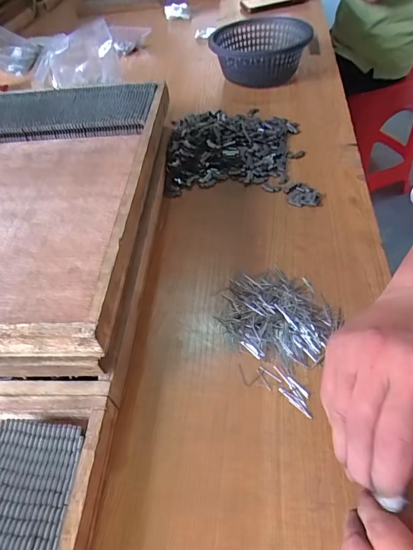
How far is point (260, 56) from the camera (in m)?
0.626
